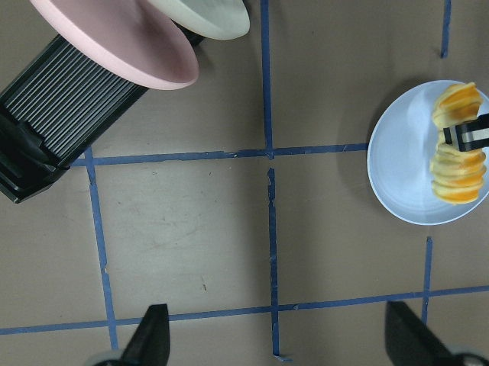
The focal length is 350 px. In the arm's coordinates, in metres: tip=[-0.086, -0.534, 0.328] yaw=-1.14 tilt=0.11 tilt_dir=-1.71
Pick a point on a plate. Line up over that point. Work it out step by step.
Plate: pixel (405, 136)
Going straight down, the gripper lands at: (234, 184)
Offset right in the image ≈ 0.243 m
Offset up in the image ≈ 0.059 m
Image right, in the arm's axes = (cos(yaw), sin(yaw)) = (cos(-1.14), sin(-1.14)) = (0.418, -0.909)
Image up, in the arm's axes = (-sin(yaw), cos(yaw)) = (0.909, 0.418)
Move = offset right * image right + offset up * image up = 0.243 * (0.418, -0.909) + 0.059 * (0.909, 0.418) = (0.155, -0.196) m
New position = tip + move = (-0.086, -0.534) + (0.155, -0.196) = (0.069, -0.730) m
Length of the move = sqrt(0.155^2 + (-0.196)^2) = 0.250 m
Lined up before moving (within 0.02 m)? 0.250 >= 0.02, so no
